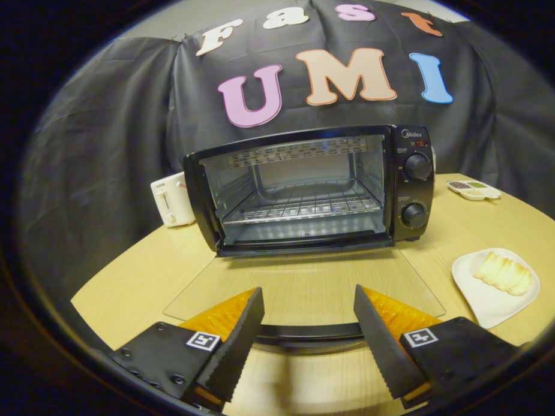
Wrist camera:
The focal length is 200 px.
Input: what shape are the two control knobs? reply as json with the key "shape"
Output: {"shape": "round"}
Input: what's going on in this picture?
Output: a gripper with two jaws is facing an open toaster oven on a table, with a dish of food off to the right and letters on the curtain behind.
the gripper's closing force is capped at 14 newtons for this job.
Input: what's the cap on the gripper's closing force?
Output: it's capped at 14 newtons.
Input: Say the depth of point (x=411, y=99).
Output: 51cm.
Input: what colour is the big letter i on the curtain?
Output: light blue
